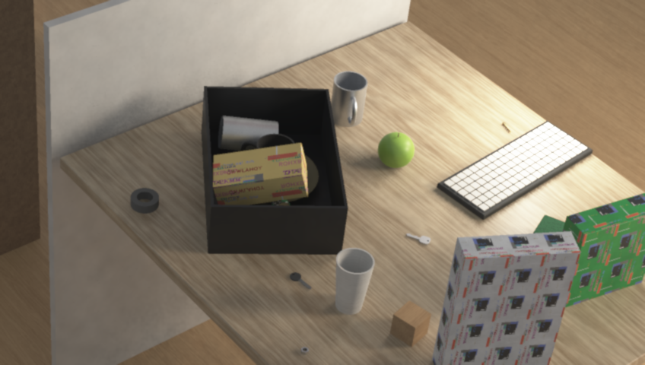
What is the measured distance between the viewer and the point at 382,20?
11.642ft

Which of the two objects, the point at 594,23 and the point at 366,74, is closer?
the point at 366,74

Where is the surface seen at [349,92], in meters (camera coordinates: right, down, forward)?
(0.057, -0.191, 3.185)

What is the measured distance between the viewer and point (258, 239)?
2882 mm

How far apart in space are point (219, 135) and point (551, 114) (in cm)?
174.8

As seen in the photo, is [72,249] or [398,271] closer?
[398,271]

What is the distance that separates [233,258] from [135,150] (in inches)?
14.80

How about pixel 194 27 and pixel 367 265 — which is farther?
pixel 194 27

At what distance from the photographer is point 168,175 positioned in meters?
3.062

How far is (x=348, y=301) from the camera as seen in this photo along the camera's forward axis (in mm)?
2777

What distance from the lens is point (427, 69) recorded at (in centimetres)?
344.0

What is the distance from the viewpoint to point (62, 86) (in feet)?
9.801

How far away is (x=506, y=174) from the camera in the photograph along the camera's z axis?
10.318 ft

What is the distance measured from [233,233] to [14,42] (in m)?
0.936

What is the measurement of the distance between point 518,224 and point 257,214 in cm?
56.1

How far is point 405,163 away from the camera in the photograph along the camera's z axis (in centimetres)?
312.2

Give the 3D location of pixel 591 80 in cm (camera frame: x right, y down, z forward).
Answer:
(84.8, -32.0, 474.4)
